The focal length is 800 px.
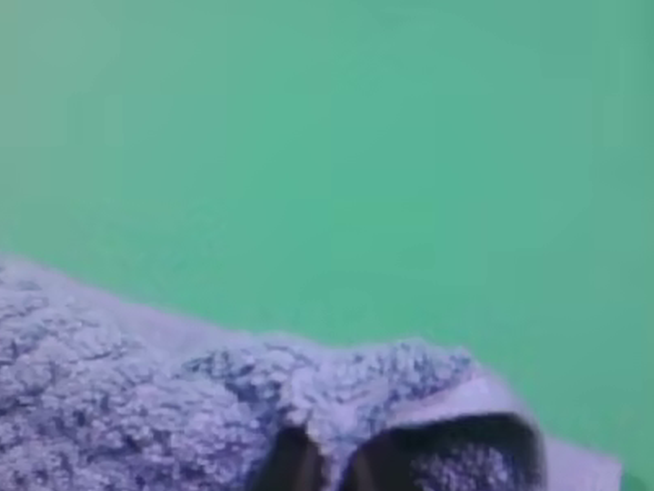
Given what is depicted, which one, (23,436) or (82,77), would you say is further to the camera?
(82,77)

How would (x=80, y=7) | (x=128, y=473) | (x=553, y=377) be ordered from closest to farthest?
(x=128, y=473) → (x=553, y=377) → (x=80, y=7)

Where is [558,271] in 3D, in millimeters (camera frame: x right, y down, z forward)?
(61, 7, 212)

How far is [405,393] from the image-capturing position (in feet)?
0.546

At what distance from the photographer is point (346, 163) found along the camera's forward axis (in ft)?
0.714

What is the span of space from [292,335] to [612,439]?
0.084m

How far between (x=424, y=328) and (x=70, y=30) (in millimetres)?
127

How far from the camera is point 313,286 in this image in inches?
8.21

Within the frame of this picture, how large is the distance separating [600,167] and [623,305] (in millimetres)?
38

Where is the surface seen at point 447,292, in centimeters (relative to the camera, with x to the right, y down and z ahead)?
(3.2, 1.2, 21.0)

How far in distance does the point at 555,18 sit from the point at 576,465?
4.85 inches

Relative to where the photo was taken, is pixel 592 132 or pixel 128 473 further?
pixel 592 132

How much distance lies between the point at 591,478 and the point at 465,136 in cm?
9.4

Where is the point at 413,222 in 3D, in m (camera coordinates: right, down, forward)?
(0.023, -0.006, 0.214)

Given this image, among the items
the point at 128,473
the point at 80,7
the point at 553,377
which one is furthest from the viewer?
the point at 80,7

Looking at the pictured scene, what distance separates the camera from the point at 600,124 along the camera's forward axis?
22.2cm

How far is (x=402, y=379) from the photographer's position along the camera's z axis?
168mm

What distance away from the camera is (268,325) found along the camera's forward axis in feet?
0.675

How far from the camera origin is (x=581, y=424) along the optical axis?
0.202 meters

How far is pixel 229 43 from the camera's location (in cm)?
22.6

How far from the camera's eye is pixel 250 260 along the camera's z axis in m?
0.210

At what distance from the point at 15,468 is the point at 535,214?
0.142 meters
